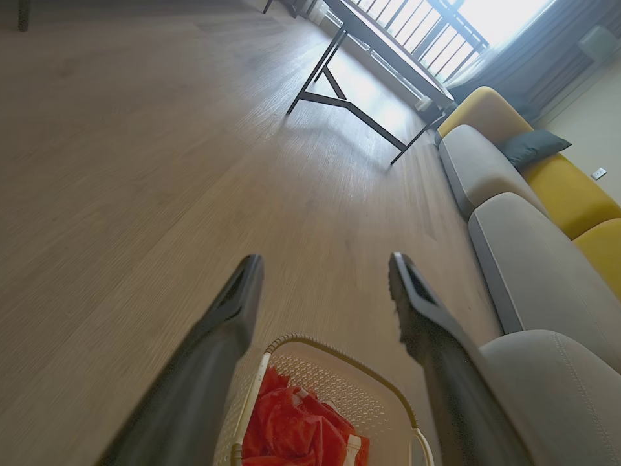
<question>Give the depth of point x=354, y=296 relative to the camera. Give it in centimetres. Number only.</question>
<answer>87.0</answer>
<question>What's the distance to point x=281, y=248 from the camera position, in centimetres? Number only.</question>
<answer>83.1</answer>
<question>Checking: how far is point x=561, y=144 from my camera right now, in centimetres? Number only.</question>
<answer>218.8</answer>
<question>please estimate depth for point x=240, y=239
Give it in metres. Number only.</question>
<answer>0.774</answer>
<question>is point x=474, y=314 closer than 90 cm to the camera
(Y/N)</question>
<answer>N</answer>
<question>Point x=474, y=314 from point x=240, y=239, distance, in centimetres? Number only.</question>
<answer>95.0</answer>
